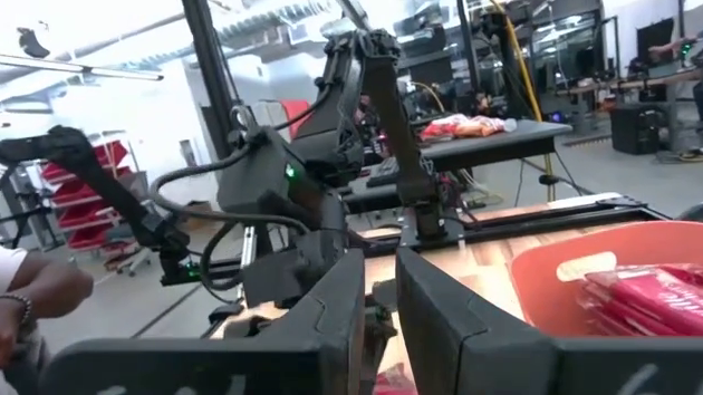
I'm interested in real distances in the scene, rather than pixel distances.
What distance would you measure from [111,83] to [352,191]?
4.654m

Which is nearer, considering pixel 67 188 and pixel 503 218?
pixel 503 218

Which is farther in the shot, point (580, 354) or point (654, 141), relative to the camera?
point (654, 141)

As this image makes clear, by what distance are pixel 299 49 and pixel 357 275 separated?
17.070 feet

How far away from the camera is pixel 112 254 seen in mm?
3914

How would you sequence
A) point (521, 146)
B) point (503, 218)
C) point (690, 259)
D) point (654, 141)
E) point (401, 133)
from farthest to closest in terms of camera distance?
1. point (654, 141)
2. point (521, 146)
3. point (503, 218)
4. point (401, 133)
5. point (690, 259)

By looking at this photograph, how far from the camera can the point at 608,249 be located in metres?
0.351

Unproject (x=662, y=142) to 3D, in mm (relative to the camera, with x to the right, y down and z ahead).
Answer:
(3044, -540, 3535)

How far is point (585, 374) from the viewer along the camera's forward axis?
0.118 ft

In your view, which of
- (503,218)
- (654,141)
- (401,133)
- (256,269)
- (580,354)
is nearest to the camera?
(580,354)

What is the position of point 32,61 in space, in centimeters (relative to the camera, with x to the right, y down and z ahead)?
(-340.4, -144.9, 381.0)

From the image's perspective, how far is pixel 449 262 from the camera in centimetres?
63.9

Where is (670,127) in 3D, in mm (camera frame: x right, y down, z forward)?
(2992, -654, 3392)

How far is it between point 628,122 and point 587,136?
913 mm

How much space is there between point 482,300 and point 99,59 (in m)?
5.522

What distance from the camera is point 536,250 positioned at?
0.353 m

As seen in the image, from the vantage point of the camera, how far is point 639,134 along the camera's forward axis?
3555 millimetres

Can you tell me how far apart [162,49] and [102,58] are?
0.718 meters

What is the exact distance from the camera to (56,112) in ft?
13.997

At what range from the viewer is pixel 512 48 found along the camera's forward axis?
48.84 inches

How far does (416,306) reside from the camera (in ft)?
0.274

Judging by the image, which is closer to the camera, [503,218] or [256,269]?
[256,269]

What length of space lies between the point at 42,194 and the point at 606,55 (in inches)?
257.47
